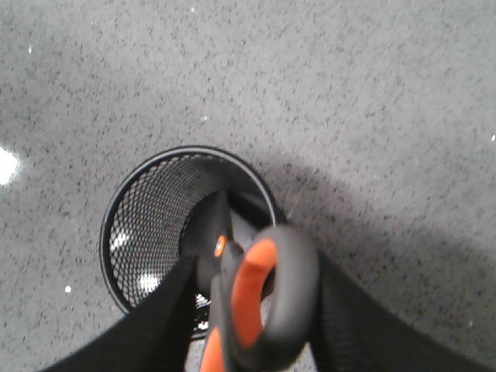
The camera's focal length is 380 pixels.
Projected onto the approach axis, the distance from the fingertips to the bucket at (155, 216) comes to 3.9 inches.
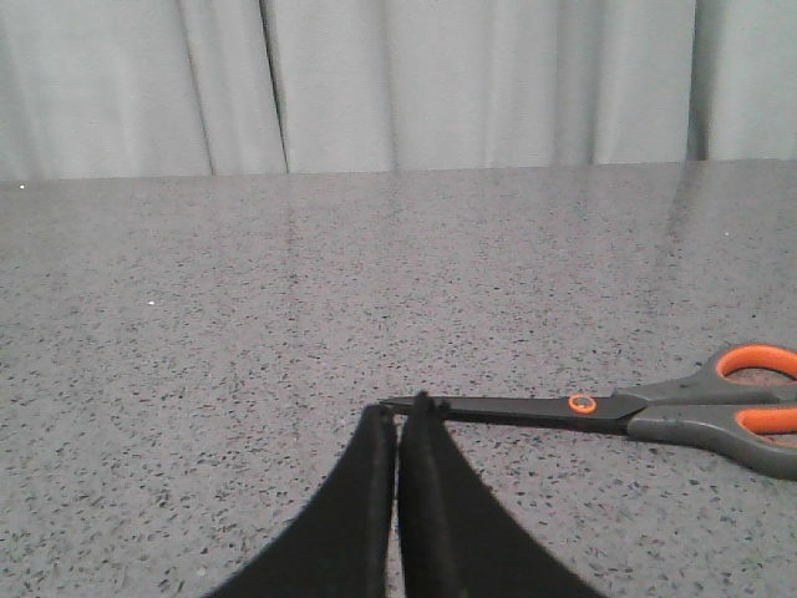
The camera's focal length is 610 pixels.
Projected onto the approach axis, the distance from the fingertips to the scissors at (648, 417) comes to 4.2 inches.
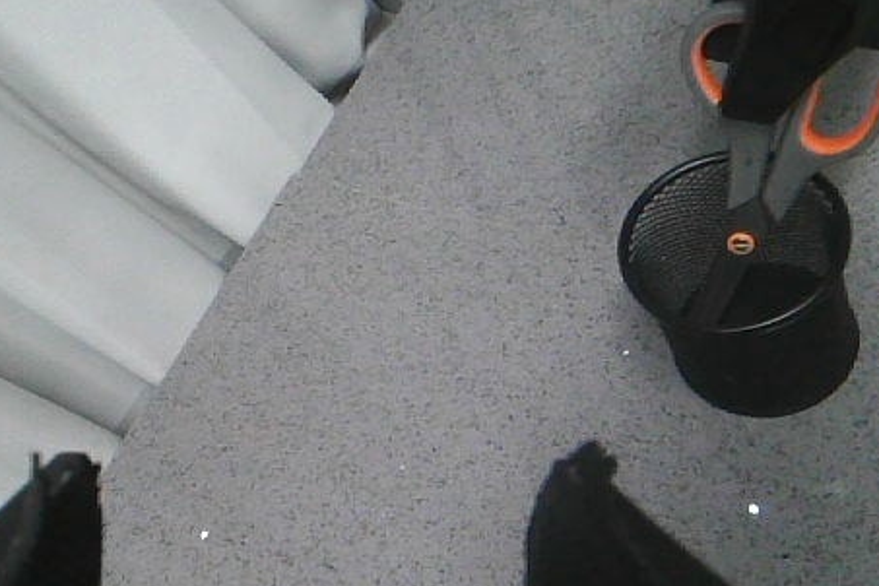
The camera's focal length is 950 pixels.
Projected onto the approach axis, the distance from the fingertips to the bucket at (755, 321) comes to 9.6 inches.
